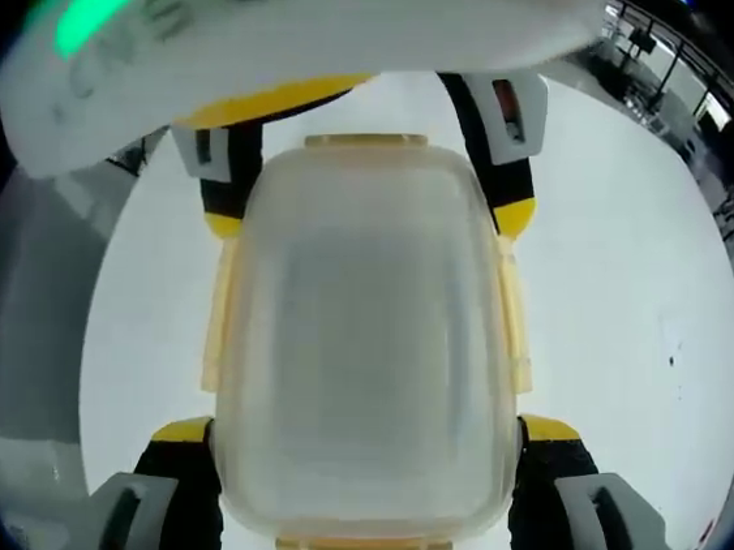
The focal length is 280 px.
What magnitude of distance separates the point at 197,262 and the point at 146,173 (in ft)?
0.599

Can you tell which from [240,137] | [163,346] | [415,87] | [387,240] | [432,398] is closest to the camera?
[240,137]

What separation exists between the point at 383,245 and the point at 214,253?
133 mm

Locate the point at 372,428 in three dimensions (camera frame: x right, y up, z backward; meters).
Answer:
(0.002, -0.062, -0.100)

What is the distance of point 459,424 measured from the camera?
0.326ft

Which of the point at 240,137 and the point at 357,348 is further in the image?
the point at 357,348

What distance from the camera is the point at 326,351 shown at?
0.113 m

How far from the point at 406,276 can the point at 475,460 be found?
0.289 feet

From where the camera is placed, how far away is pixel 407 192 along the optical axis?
5.41 inches

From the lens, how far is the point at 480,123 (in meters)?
0.073

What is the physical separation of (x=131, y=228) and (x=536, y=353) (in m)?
0.369

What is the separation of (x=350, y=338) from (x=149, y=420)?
0.560ft

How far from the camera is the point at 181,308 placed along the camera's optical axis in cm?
16.8

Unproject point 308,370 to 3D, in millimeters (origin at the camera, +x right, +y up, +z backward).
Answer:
(-25, -40, -110)

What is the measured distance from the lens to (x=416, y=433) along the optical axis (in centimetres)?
9.8

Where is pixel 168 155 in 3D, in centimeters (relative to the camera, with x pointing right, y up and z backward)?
(-23.3, 14.6, -24.4)

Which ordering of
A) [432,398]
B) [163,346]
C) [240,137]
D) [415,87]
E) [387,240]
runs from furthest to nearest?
[415,87] → [163,346] → [387,240] → [432,398] → [240,137]

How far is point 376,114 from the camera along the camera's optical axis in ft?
0.814

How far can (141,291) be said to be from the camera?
174 millimetres

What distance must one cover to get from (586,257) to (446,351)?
0.569ft

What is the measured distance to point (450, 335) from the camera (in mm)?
117

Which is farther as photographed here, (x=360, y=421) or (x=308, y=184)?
(x=308, y=184)

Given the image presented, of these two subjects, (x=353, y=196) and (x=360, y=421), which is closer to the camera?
(x=360, y=421)
